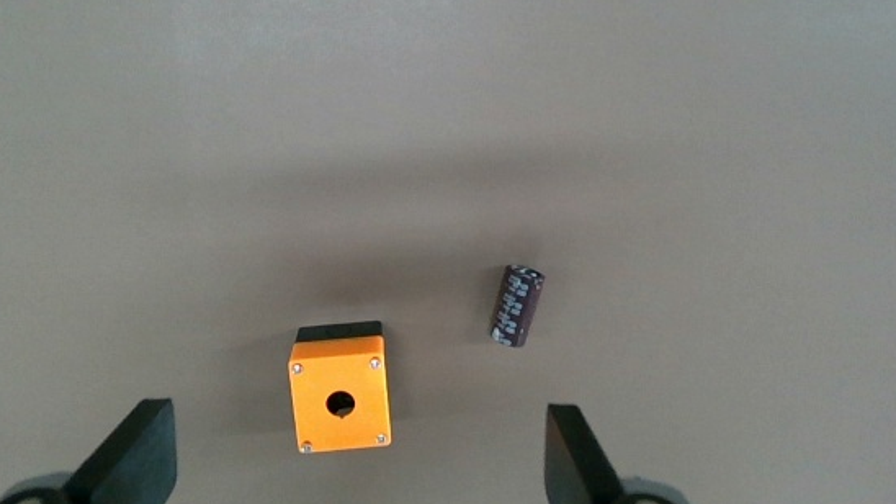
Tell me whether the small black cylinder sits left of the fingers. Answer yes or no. no
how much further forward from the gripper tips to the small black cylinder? 13.4 in
